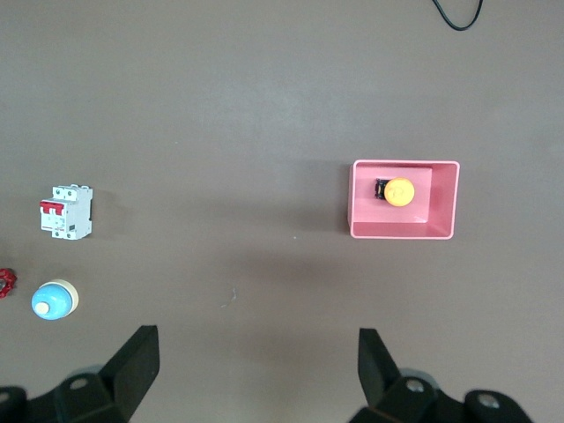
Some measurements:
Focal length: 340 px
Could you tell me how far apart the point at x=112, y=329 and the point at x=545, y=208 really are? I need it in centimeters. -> Roughly 74.4 centimetres.
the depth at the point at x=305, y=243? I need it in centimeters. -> The camera is 55.3 centimetres from the point at x=305, y=243.
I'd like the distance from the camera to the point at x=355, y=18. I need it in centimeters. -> It's roughly 49.4 centimetres from the lens.
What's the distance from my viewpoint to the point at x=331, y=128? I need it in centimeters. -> 52.1 centimetres from the camera.
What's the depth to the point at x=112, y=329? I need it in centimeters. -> Somewhere near 58.3 centimetres.
